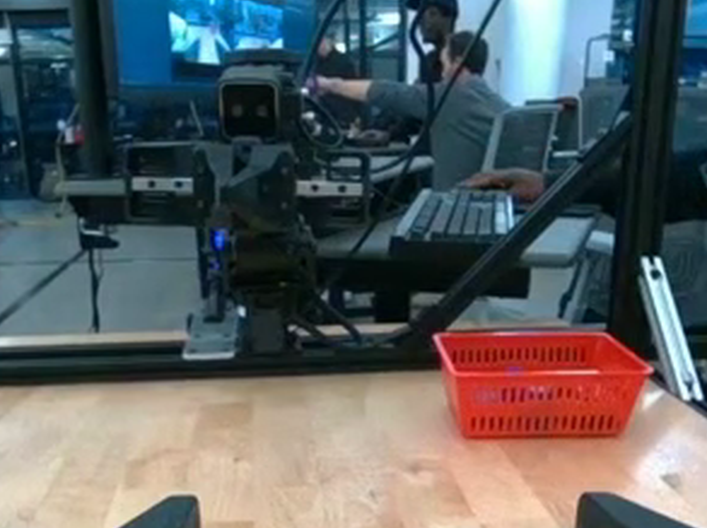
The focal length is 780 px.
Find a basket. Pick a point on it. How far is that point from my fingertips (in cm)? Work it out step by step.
Where the fingertips would meet: pixel (385, 521), depth ≈ 11.0 cm
Basket: pixel (539, 384), depth ≈ 58.6 cm
Ahead = object depth - fingertip depth = 58.6 - 11.0 = 47.6 cm
Right of the fingertips ≈ 15.9 cm
Down from the fingertips ≈ -1.9 cm
Distance = √(ahead² + right² + down²) = √(47.6² + 15.9² + (-1.9)²) = 50.2 cm
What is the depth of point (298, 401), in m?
0.687
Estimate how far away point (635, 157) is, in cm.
71.6
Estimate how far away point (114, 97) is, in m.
1.091
